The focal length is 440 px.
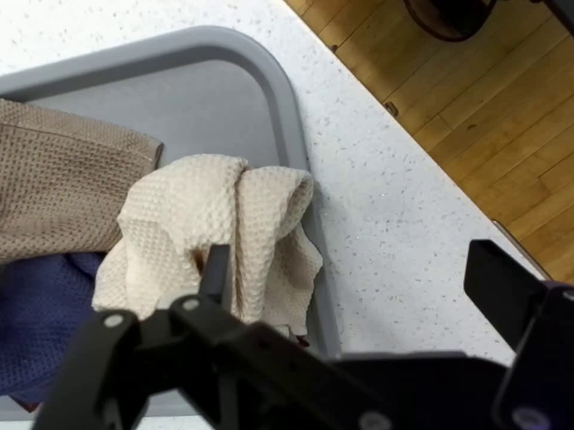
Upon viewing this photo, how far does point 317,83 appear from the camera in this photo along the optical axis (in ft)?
0.940

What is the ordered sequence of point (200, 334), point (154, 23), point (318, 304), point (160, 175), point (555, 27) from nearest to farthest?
1. point (200, 334)
2. point (160, 175)
3. point (154, 23)
4. point (318, 304)
5. point (555, 27)

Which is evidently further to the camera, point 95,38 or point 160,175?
point 95,38

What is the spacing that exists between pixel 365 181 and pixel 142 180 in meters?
0.150

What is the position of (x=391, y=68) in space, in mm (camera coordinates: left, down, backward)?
(-253, -355, -1065)

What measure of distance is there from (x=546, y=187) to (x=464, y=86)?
0.330 m

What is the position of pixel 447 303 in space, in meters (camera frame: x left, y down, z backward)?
(-0.119, 0.066, -0.333)

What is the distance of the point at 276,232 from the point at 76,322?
211 millimetres

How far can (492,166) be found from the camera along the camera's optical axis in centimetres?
111.6

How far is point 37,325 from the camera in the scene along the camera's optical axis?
0.344m

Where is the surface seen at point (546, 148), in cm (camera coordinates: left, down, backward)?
(-62.5, -16.1, -108.2)

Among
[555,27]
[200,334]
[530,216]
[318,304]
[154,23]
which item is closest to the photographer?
[200,334]

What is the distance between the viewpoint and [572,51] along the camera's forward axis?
1002 mm

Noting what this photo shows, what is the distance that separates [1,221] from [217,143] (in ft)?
0.580

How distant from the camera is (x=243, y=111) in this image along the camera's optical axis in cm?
29.8

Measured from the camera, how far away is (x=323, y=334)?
0.335 meters

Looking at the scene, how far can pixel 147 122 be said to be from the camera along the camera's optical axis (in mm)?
310

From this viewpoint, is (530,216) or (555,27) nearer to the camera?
(555,27)

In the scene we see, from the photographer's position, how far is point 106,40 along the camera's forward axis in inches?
11.50

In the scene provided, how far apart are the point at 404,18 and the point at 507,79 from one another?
27.8 centimetres

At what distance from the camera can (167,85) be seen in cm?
29.8

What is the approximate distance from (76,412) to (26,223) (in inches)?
11.70
